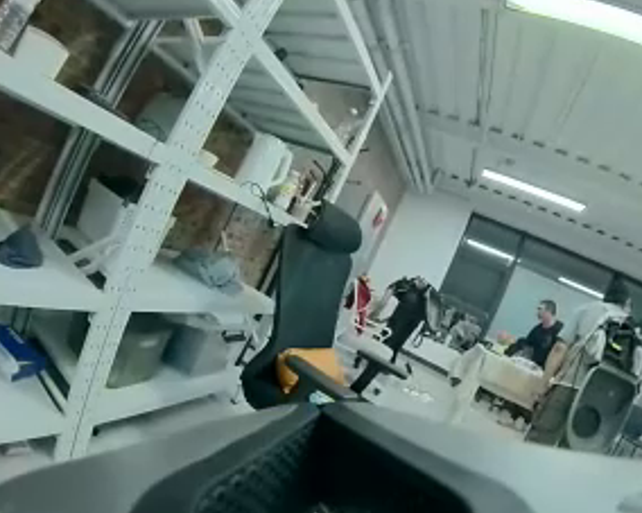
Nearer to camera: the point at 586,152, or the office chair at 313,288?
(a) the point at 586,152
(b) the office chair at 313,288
b
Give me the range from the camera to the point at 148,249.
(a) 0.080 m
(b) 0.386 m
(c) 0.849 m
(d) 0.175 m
c
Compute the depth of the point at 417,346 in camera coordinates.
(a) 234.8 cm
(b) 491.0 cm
b
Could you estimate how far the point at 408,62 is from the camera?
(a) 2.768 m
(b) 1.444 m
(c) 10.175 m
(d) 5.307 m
a
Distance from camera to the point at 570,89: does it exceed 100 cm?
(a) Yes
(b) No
a
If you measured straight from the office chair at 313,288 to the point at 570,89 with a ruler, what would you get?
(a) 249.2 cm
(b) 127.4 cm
a
